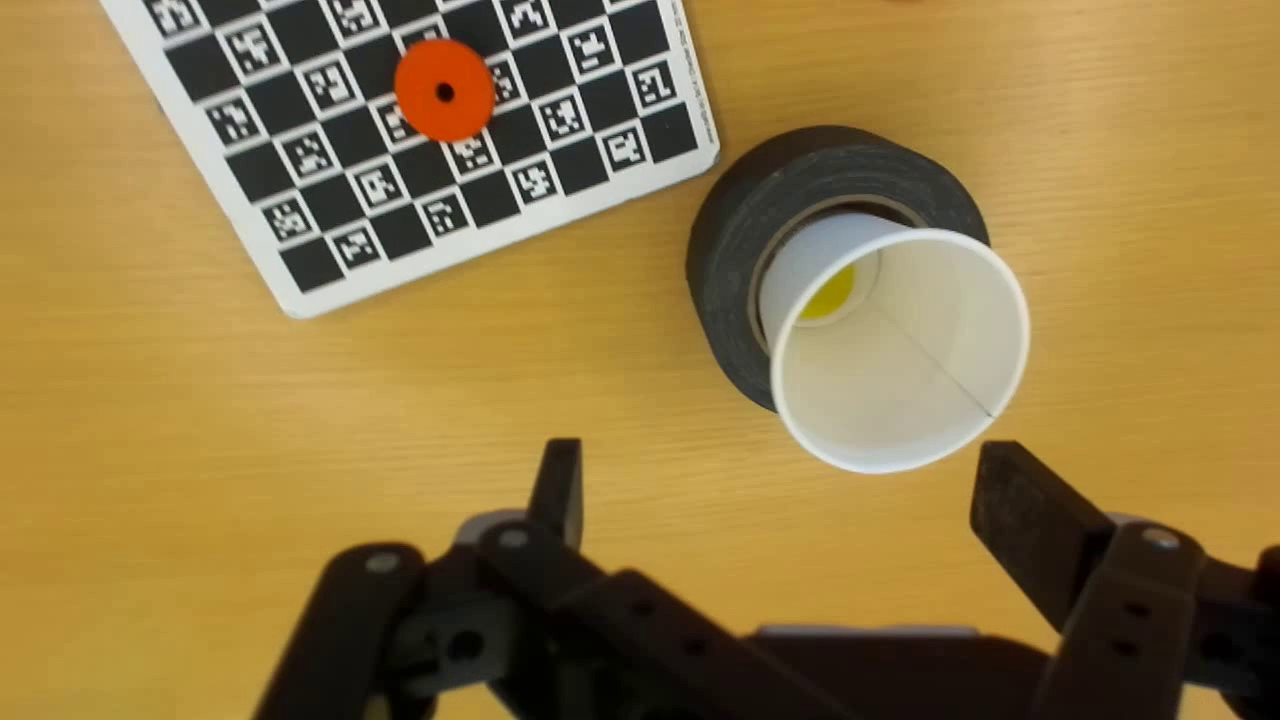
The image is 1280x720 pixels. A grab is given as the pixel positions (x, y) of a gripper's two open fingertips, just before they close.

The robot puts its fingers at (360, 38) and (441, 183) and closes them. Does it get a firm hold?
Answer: No

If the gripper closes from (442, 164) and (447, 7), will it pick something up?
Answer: Yes

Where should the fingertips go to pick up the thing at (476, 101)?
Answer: [[406, 14], [487, 159]]

